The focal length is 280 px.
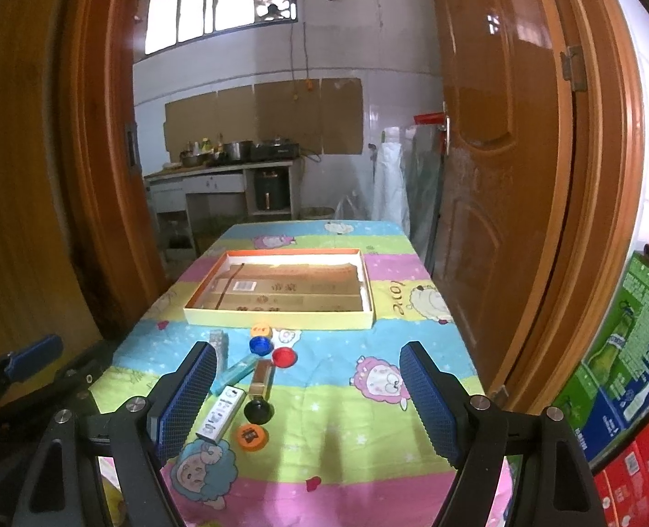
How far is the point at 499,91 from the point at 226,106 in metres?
2.19

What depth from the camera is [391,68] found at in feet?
6.19

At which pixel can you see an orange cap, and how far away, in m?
(252,436), 0.242 m

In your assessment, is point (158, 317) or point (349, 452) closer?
point (349, 452)

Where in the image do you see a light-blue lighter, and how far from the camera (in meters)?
(238, 372), 0.325 meters

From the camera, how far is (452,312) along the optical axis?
1.09m

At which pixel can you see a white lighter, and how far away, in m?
(222, 414), 0.266 m

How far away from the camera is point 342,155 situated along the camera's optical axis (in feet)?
7.25

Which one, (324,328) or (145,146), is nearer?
(324,328)

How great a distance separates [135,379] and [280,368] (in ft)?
0.68

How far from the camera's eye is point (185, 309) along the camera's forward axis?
0.41 m

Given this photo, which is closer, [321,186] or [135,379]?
[135,379]

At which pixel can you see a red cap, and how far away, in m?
[284, 357], 0.356 m

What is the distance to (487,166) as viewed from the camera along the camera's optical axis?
73.4 cm

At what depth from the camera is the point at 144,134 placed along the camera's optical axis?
2.16m

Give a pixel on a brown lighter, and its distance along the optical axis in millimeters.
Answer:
(263, 377), 311 millimeters

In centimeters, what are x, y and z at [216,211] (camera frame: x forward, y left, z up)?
(219.7, 89.2, 43.4)

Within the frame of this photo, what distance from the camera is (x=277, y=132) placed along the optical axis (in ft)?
7.08

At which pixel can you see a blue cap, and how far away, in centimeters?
(261, 345), 37.5 centimeters

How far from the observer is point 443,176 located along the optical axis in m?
1.22

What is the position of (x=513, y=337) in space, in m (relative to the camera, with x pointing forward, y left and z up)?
(0.581, -0.477, -0.181)

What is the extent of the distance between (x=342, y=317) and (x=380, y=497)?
0.25 m

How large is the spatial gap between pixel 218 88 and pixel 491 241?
7.804 ft
